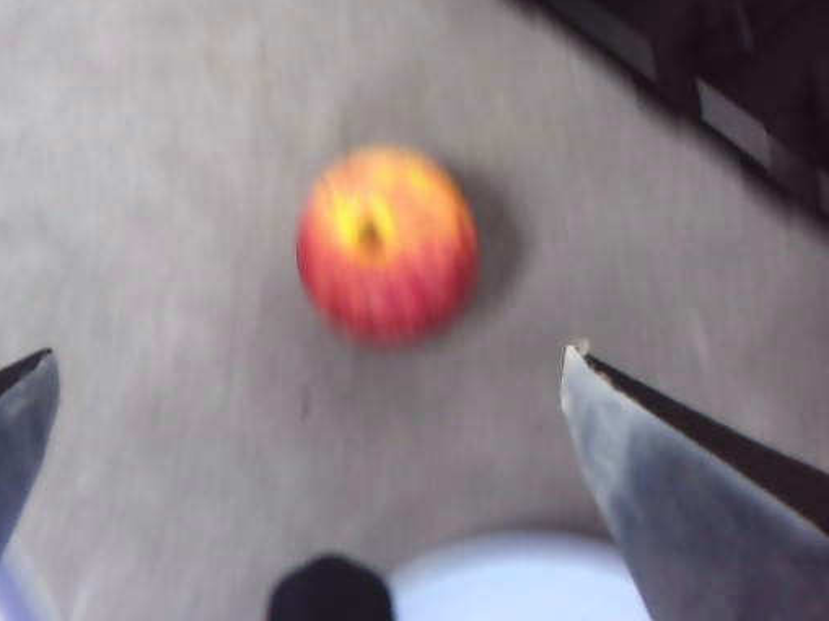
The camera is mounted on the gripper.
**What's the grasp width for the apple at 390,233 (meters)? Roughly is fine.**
Around 0.07 m.

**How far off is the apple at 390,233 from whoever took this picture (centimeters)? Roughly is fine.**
Around 28 cm.

